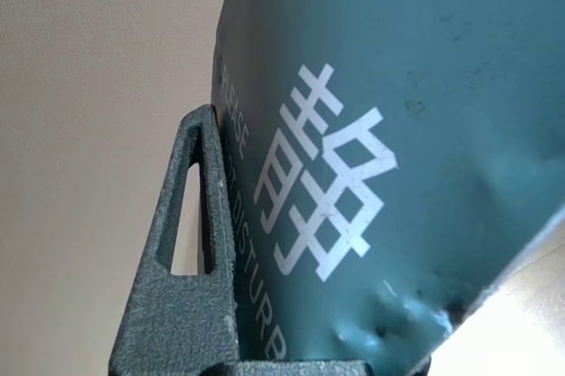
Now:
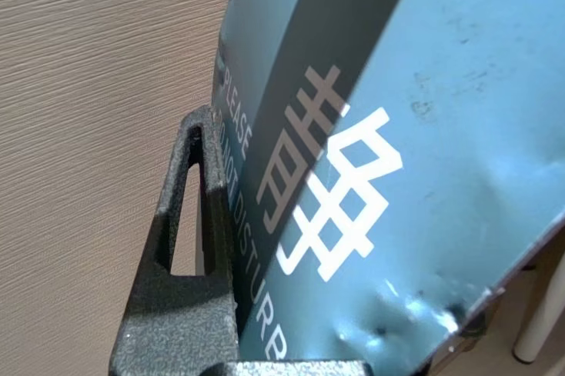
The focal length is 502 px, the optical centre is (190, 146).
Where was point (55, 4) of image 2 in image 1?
out of view
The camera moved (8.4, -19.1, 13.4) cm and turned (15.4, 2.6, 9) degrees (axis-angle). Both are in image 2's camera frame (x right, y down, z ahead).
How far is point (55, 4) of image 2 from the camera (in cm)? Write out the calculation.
In image 1: out of view, so can't triangulate
Estimated depth ≈ 13.0 cm
